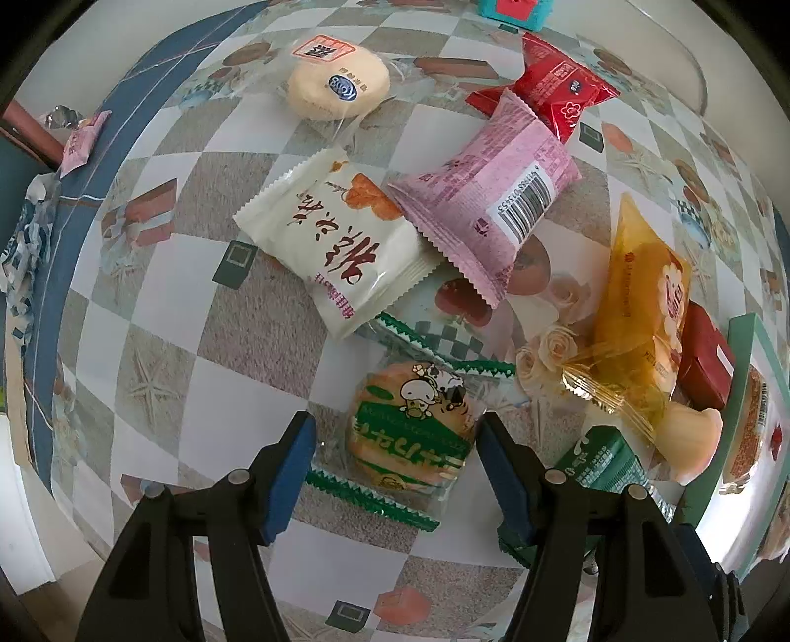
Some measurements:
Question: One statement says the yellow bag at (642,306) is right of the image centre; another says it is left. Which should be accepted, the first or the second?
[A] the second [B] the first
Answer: B

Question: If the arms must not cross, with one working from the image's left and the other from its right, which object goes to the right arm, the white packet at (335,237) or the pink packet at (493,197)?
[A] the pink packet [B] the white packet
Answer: A

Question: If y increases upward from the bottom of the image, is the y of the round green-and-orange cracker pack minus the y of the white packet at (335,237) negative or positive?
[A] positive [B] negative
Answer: B

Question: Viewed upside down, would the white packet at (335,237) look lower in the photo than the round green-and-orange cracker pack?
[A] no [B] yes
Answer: B

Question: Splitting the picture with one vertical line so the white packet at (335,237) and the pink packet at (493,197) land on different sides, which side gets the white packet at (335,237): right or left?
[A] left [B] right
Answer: A

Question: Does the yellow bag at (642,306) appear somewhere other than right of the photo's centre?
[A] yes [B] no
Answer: B

